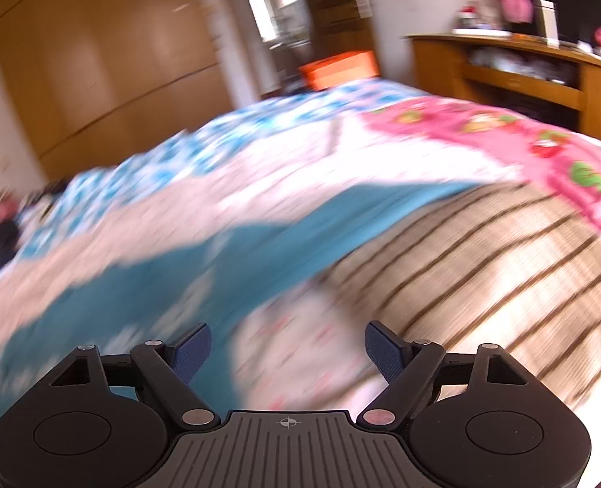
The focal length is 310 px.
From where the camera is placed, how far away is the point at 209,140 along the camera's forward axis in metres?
0.87

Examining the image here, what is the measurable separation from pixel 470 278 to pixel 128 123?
2.34m

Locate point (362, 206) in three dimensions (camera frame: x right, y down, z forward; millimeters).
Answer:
(56, -34, 271)

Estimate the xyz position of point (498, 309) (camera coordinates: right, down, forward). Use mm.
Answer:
(108, 34, 140)

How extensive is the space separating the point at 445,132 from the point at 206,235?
408mm

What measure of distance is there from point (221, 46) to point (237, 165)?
1939mm

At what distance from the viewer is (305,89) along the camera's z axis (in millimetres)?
1187

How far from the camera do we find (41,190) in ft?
4.30

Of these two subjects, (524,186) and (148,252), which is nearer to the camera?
(524,186)

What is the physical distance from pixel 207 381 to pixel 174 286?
128 millimetres

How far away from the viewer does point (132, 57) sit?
1629mm

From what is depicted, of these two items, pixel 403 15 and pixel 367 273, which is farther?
pixel 403 15

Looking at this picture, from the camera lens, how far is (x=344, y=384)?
0.664 feet

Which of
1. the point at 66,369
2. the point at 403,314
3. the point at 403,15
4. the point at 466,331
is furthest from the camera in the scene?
the point at 403,15

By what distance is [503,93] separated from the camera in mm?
1047

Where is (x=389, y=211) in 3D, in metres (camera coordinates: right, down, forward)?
(0.072, -0.026, 0.244)

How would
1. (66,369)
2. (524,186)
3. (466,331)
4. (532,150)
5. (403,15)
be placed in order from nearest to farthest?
(66,369) < (466,331) < (524,186) < (532,150) < (403,15)

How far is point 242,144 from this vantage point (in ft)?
2.21

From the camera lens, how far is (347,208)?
282 millimetres

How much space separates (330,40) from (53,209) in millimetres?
2607

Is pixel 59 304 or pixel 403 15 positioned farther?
pixel 403 15

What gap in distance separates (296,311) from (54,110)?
95.73 inches

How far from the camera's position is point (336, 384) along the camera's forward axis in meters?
0.20
